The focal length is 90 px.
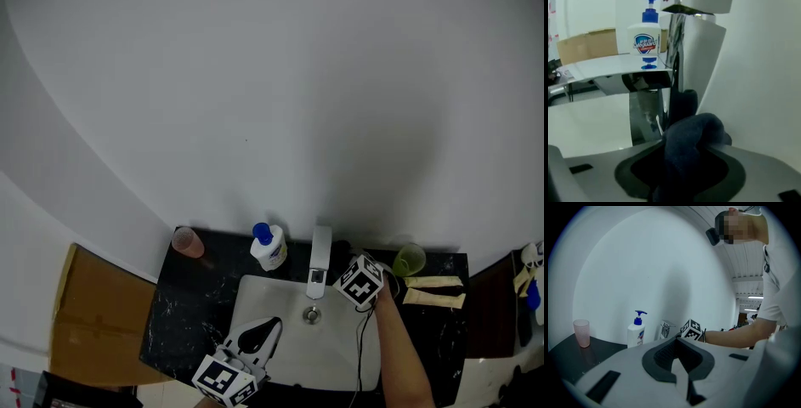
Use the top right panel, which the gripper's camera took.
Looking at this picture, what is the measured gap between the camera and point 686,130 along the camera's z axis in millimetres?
87

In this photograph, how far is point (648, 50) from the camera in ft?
0.48

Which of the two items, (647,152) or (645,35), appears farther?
(645,35)

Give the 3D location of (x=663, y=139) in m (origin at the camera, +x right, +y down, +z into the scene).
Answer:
(-0.012, 0.043, 0.097)

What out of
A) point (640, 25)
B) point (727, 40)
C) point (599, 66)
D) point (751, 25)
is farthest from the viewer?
point (599, 66)

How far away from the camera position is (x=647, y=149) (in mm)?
79

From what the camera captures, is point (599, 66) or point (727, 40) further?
point (599, 66)

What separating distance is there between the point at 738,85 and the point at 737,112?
3.6 centimetres

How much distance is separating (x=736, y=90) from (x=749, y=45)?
56 mm

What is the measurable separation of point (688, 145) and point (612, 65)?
0.45m

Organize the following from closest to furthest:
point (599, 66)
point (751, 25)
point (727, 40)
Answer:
point (751, 25) < point (727, 40) < point (599, 66)

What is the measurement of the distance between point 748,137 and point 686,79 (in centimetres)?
11.0

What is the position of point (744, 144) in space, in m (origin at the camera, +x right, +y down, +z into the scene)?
(0.094, 0.060, 0.096)

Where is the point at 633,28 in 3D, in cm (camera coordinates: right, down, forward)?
(-7.3, -12.4, 12.4)

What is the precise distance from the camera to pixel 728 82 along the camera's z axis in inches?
4.29

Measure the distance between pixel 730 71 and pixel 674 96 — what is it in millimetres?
81

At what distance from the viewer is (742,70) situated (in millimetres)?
87

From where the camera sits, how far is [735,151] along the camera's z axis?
6.3cm

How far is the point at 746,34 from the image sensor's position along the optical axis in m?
0.07

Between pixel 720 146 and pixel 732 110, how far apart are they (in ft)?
0.20

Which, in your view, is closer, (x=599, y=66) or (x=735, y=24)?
(x=735, y=24)

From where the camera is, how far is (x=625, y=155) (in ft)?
0.21

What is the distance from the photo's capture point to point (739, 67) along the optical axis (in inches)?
3.53
